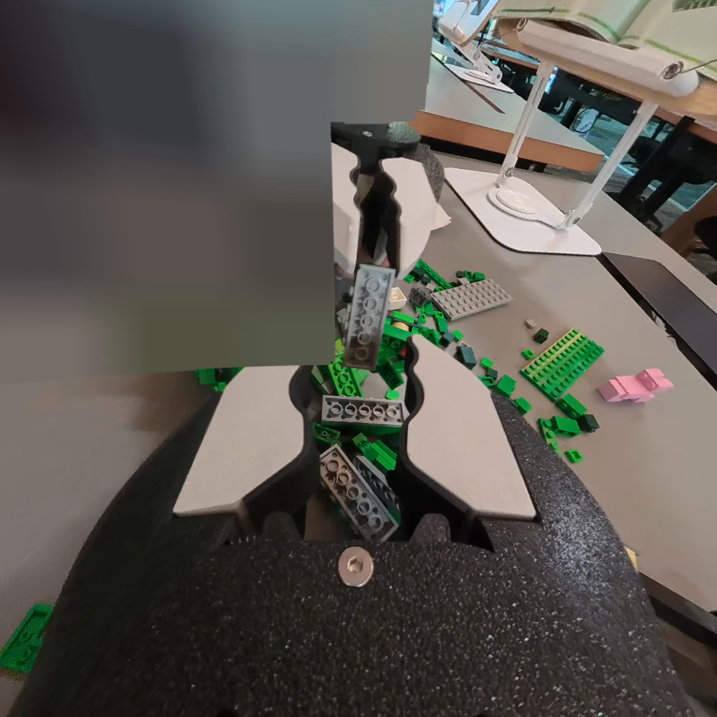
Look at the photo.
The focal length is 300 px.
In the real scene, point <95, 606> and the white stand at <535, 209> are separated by 0.546 meters, point to point.
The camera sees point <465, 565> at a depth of 0.049 meters.
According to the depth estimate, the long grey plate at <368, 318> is 0.129 meters from the camera.
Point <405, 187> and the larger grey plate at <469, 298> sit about 0.147 meters from each other.
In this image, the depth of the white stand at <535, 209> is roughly 0.431 meters.
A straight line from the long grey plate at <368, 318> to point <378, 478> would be 0.079 meters long.
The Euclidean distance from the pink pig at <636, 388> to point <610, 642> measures 0.253 meters.
